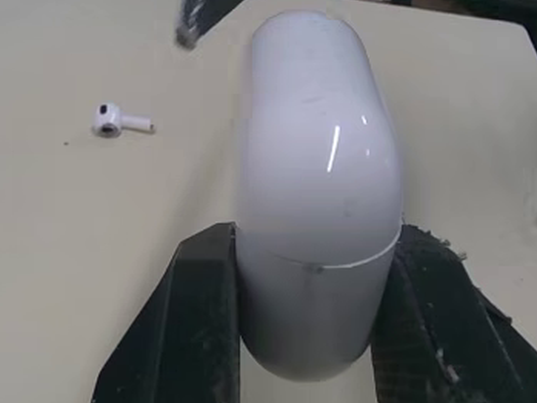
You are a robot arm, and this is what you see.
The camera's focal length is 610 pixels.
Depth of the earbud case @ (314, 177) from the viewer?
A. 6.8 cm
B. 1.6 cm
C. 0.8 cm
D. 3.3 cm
A.
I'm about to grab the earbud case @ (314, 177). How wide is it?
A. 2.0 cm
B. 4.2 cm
A.
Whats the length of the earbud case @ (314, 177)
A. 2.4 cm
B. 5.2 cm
B.
